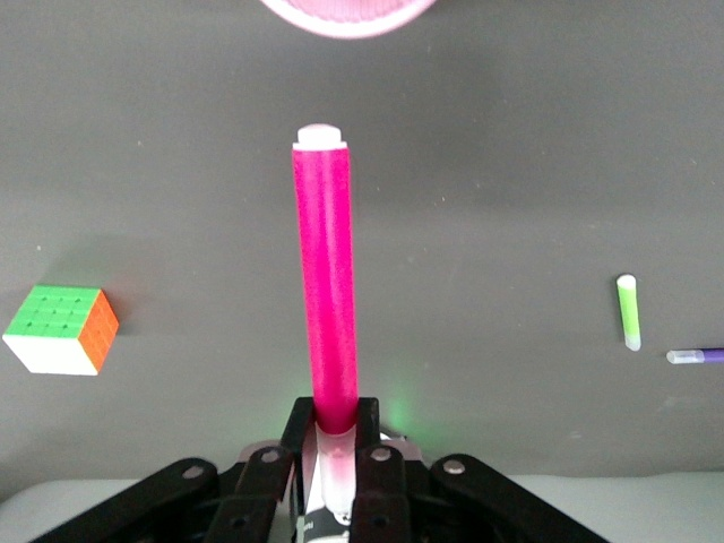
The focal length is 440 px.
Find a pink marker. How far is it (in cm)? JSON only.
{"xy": [320, 153], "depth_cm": 11.4}
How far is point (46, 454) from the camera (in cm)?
72.4
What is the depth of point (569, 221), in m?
0.369
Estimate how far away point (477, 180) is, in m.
0.337
